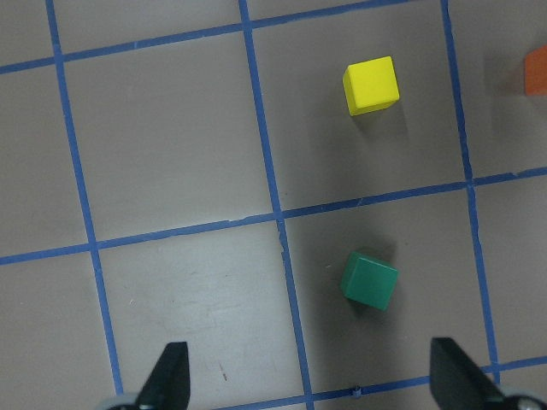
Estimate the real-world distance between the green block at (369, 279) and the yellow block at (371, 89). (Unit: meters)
~0.214 meters
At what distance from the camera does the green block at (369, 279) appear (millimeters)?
~448 millimeters
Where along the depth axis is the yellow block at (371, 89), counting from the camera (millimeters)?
~441 millimeters
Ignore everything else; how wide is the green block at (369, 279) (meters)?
~0.058 meters
